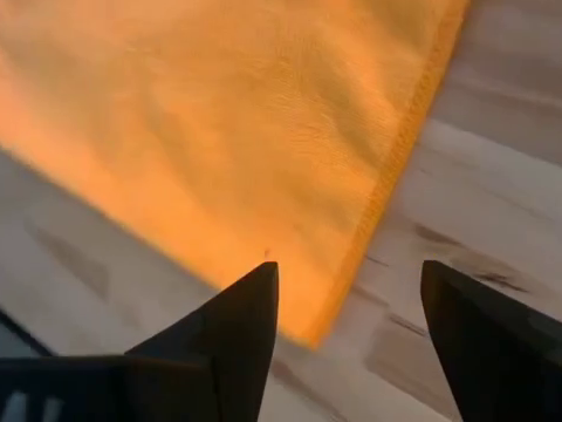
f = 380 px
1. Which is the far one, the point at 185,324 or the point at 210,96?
The point at 210,96
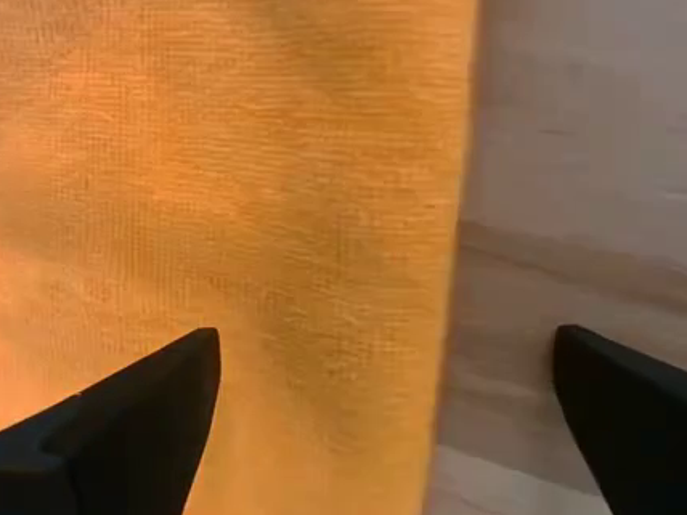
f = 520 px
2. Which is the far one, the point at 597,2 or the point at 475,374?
The point at 475,374
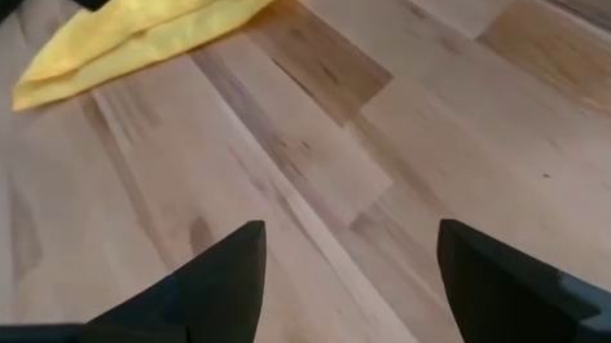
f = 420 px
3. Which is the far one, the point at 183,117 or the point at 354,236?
The point at 183,117
